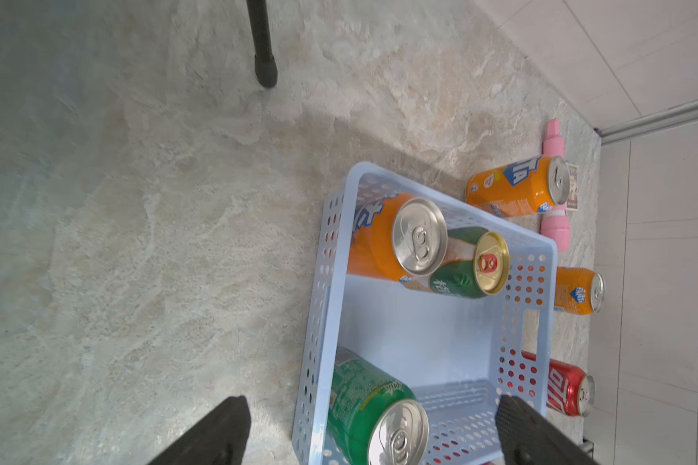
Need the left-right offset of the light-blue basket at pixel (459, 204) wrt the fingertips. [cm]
right by 8.4 cm
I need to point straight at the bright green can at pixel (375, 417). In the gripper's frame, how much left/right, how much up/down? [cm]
right by 0.1 cm, then down by 8.6 cm
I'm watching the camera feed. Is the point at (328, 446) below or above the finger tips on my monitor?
below
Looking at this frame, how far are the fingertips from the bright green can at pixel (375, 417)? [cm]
10.1 cm
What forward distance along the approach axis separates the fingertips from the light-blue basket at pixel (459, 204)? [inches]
7.7 in
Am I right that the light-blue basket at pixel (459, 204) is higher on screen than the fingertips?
yes
